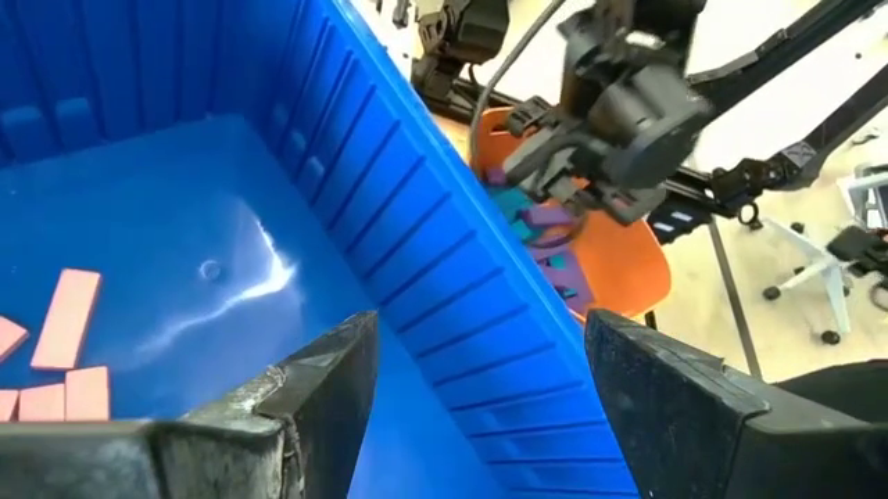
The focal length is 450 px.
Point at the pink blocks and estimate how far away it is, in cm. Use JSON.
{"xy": [56, 345], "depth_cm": 32.4}
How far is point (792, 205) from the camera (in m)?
2.604
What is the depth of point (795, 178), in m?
0.763
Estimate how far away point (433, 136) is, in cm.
32.5
